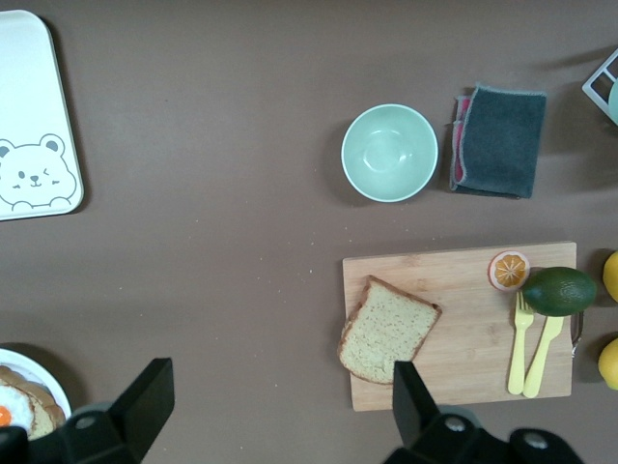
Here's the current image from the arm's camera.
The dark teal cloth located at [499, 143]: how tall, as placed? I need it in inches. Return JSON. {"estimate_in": 1.6}
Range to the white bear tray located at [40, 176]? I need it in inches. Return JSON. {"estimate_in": 20.8}
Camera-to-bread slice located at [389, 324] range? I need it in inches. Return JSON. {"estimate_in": 20.7}
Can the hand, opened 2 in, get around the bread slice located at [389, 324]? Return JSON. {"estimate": false}
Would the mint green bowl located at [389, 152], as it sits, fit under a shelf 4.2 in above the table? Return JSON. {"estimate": true}
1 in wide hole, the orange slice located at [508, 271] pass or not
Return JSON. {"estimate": false}
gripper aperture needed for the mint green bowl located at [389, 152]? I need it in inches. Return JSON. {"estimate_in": 4.7}
